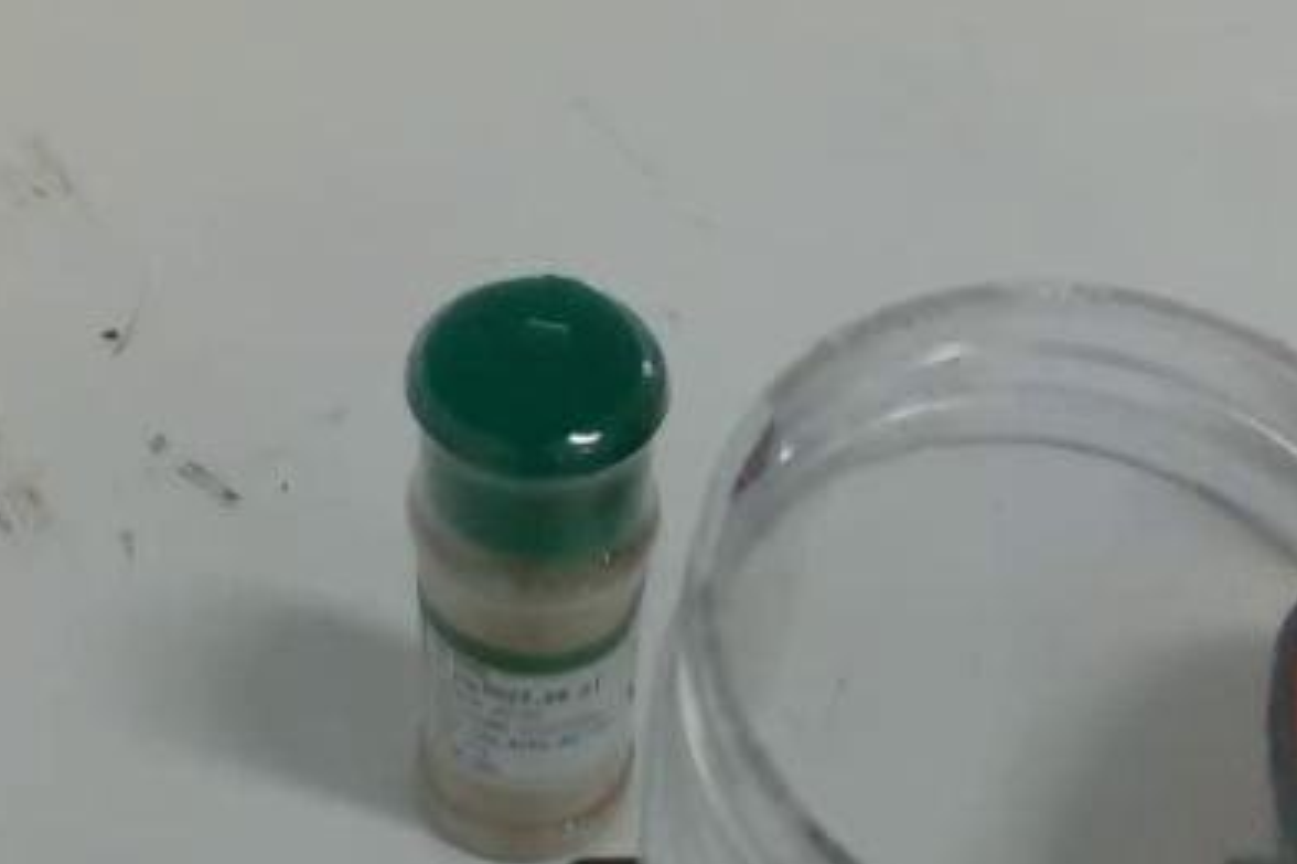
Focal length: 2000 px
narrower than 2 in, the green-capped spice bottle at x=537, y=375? yes
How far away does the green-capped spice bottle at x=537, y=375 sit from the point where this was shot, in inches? 10.8 in
